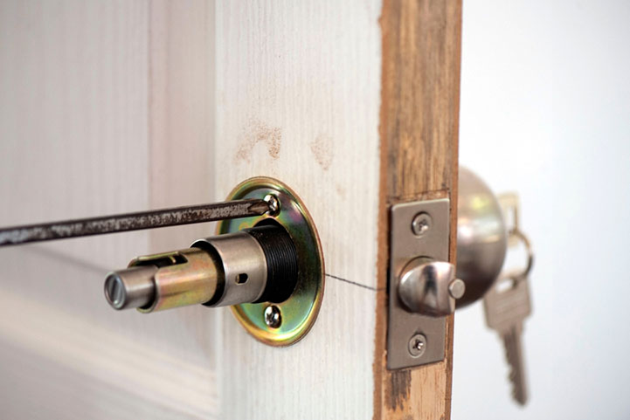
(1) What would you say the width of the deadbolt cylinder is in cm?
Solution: I'd put it at 2.3 centimetres.
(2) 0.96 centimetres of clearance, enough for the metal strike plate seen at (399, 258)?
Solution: Nope.
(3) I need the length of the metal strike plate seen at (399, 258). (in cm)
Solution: around 5.6 centimetres
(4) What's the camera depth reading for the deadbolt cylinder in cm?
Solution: Somewhere near 37.9 centimetres.
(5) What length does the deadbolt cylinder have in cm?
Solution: around 6.8 centimetres
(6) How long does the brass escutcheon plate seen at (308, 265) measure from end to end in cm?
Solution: Maybe 6.1 centimetres.
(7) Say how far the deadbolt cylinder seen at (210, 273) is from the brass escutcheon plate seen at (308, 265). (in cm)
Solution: Approximately 3.8 centimetres.
